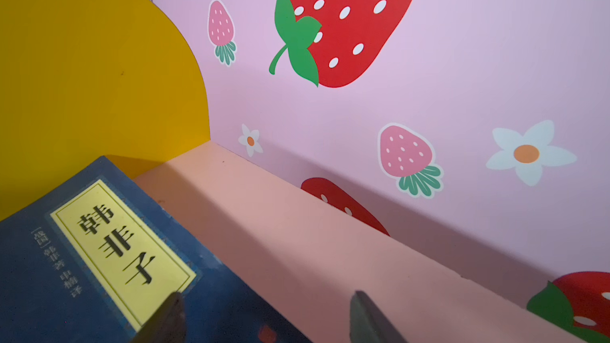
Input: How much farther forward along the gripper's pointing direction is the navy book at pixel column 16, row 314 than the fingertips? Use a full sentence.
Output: In the gripper's forward direction, the gap from the tips to the navy book at pixel column 16, row 314 measures 0.5 inches.
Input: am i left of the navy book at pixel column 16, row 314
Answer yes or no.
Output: no
